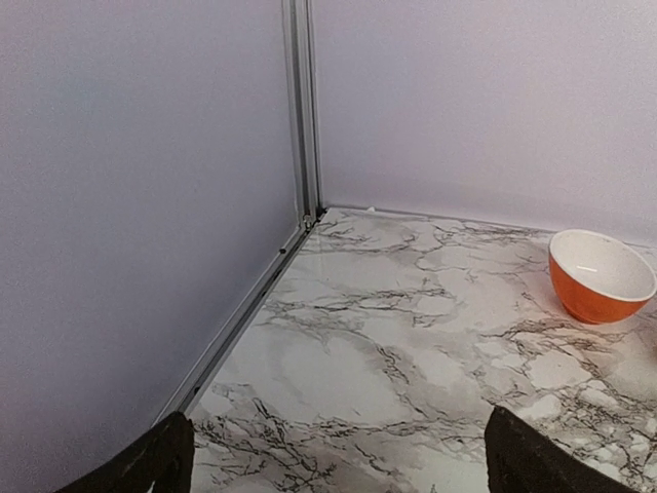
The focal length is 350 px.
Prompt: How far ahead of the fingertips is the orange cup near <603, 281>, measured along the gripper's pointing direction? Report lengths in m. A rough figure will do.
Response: 0.18

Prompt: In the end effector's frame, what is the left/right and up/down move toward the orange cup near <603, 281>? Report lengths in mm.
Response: right by 271, down by 56

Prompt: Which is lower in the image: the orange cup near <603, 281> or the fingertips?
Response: the fingertips

